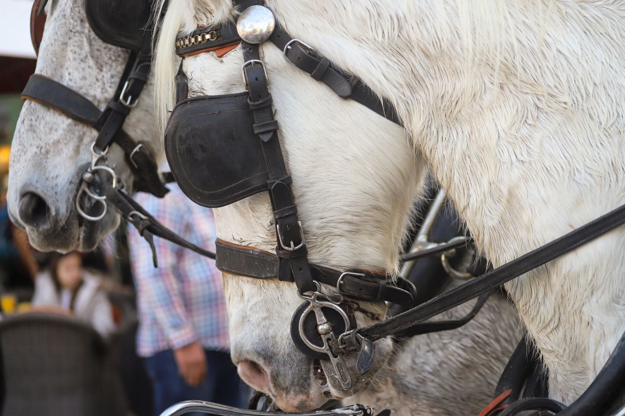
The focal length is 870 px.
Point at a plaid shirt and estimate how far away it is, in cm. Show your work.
Location: (178, 279)
Edges: (171, 186), (183, 345)
Apparent span = sqrt((183 - 171)**2 + (345 - 186)**2) = 159 px
True span ~ 48.0 cm
Distance = focal length * true span / apparent span = 870 * 48.0 / 159 = 262.6 cm
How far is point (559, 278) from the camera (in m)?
1.217
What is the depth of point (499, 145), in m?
1.228
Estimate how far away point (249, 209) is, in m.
1.362
